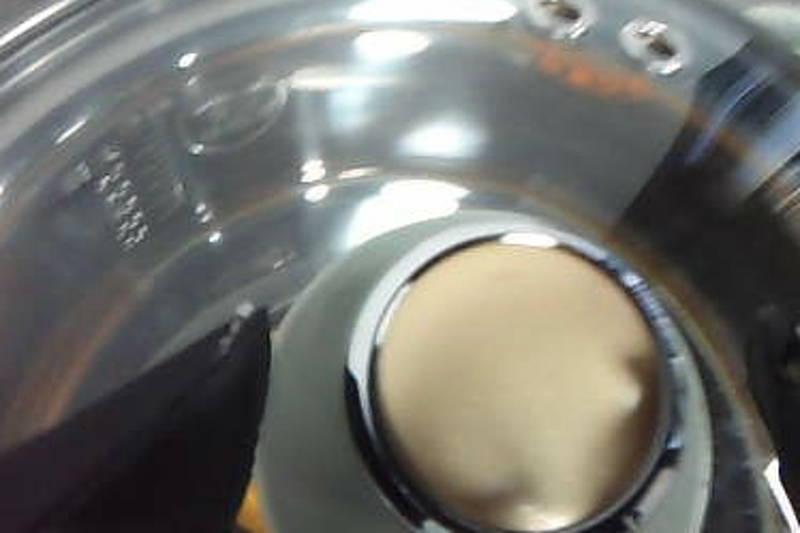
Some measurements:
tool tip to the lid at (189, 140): 11.4 centimetres
